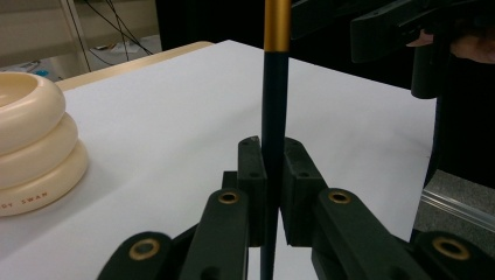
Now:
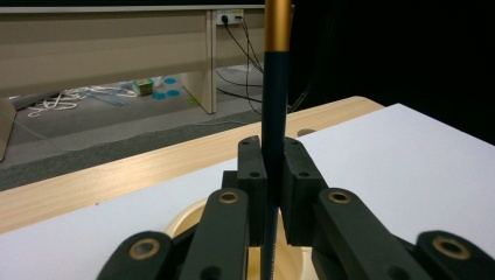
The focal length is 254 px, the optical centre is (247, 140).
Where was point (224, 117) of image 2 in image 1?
hidden
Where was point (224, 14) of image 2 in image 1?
out of view
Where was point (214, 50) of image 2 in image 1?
[79, 29]
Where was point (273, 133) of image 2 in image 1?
on the gripper
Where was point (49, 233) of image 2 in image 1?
out of view
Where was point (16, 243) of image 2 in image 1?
out of view
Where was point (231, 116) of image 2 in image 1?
hidden
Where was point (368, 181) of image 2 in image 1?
[182, 89]
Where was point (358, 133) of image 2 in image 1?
[187, 62]
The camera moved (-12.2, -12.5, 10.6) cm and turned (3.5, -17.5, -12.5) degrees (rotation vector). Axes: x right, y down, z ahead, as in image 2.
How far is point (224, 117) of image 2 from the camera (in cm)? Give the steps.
In image 1: hidden, so can't triangulate
Depth by eye ≈ 176.5 cm
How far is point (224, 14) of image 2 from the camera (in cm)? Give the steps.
In image 1: out of view, so can't triangulate
Depth by eye ≈ 142.0 cm
